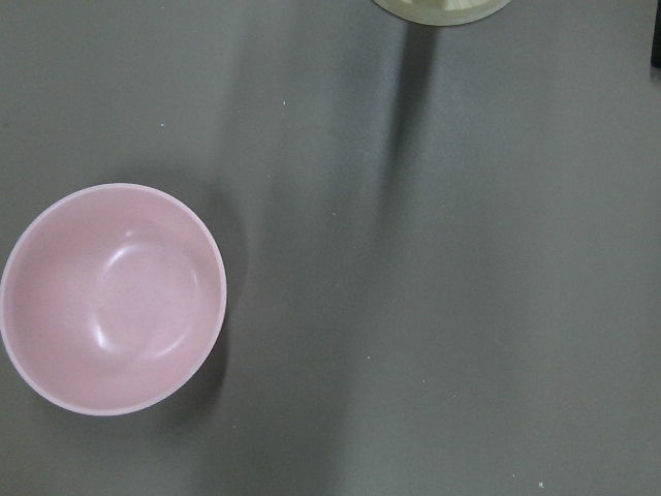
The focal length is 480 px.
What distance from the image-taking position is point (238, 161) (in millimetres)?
349

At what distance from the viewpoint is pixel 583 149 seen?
0.342 meters

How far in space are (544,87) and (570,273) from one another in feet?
0.450

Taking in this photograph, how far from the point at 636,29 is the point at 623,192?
0.127m

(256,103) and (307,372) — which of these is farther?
(256,103)

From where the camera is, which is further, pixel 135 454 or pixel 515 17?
pixel 515 17

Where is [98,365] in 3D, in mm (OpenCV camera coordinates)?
(-153, 78, 313)

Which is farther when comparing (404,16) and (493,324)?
(404,16)

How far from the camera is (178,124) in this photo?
0.354m

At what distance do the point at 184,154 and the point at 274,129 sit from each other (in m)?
0.068

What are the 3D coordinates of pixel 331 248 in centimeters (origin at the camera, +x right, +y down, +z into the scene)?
(-0.1, 0.1, 33.7)

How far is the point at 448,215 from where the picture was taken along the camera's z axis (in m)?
0.338

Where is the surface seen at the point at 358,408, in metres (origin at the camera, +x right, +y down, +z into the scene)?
(0.018, 0.109, 0.321)

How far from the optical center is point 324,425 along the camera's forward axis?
0.320 meters

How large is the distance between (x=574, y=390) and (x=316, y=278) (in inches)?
7.43

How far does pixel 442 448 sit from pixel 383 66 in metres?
0.273

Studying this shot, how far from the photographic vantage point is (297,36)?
36.1 cm

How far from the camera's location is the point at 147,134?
0.353m

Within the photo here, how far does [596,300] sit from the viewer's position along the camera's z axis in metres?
0.327

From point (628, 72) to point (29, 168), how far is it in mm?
447

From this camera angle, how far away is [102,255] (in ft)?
1.089
